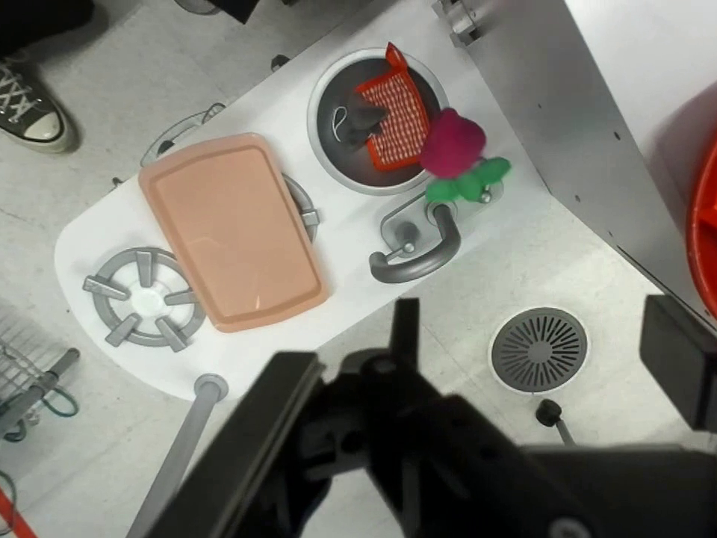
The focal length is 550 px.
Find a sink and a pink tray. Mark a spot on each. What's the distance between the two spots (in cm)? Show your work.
Sink: at (315, 123), depth ≈ 62.3 cm
Pink tray: at (241, 232), depth ≈ 63.6 cm
Offset in the image plane ≈ 15.2 cm
Depth offset = 63.6 - 62.3 = 1.3 cm
Straight-line distance = √(offset in the image plane² + depth offset²) = √(15.2² + 1.3²) = 15.3 cm
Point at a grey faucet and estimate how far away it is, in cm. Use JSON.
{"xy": [424, 261], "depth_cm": 53.3}
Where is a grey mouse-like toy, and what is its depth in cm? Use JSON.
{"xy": [357, 119], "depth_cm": 64.5}
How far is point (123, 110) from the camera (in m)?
1.00
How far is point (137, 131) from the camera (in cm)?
101.3
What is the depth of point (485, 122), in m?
0.63
